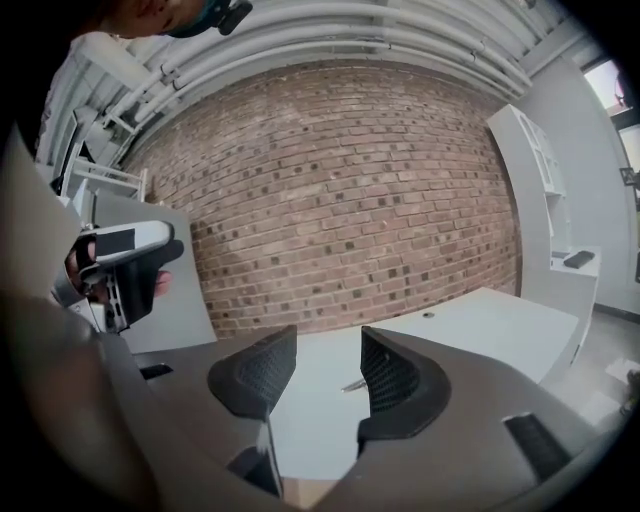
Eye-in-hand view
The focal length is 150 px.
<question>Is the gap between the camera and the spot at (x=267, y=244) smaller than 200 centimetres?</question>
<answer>Yes</answer>
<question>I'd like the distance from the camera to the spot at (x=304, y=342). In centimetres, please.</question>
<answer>Roughly 64.5 centimetres</answer>
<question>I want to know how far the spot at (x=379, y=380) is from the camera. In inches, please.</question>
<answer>Roughly 3.0 inches</answer>
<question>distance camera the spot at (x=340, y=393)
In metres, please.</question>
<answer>Roughly 0.345 metres</answer>
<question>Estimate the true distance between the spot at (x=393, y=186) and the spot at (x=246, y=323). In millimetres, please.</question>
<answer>Roughly 1041 millimetres</answer>
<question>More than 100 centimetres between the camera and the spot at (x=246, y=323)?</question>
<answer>No</answer>
